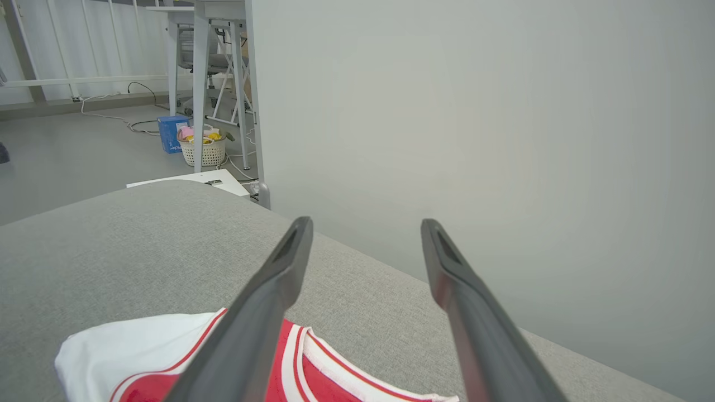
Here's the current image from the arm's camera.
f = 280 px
Input: In terms of distance from the camera, does point x=372, y=175 exceed the shirt at x=140, y=345?
A) Yes
B) No
Output: A
Input: In terms of distance from the camera, does point x=105, y=350 exceed point x=549, y=321?
A) Yes
B) No
Output: B
Input: In terms of distance from the camera, does point x=621, y=254 exceed point x=292, y=253?
A) Yes
B) No
Output: A
